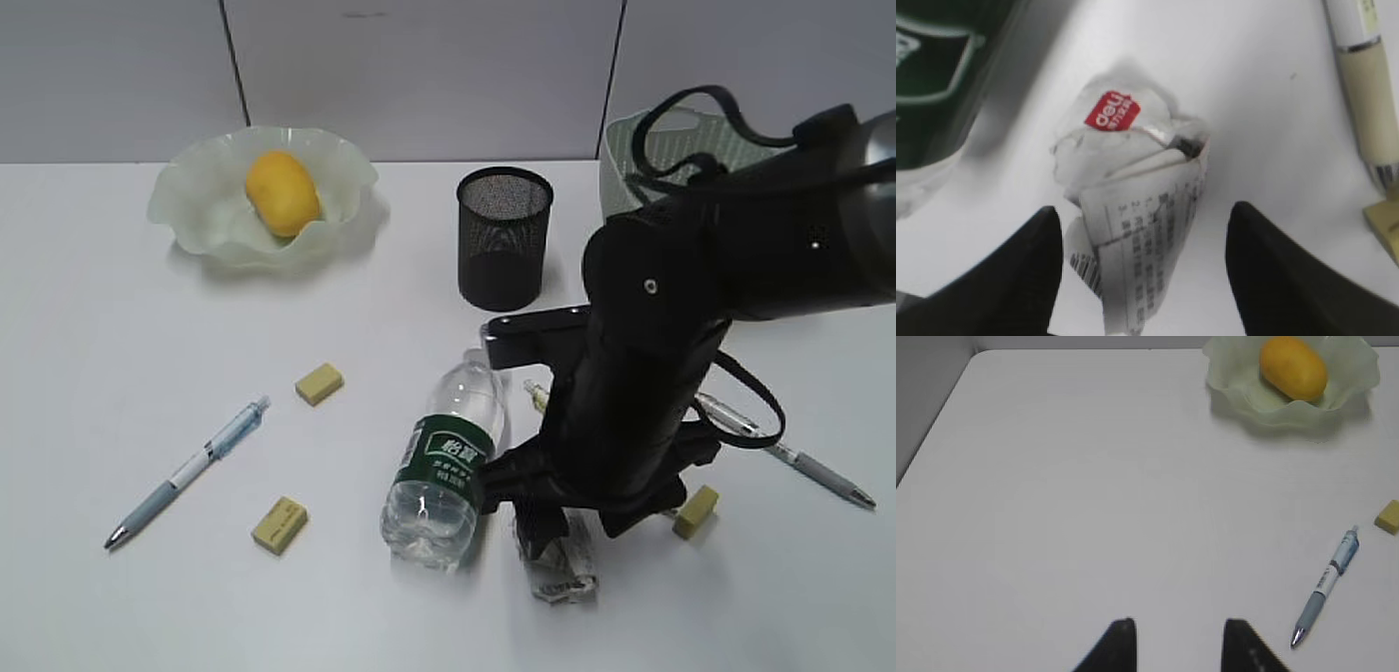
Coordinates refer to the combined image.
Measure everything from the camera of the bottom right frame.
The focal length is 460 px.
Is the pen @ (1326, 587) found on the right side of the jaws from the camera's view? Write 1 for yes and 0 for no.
1

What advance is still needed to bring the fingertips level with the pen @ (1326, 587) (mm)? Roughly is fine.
260 mm more.

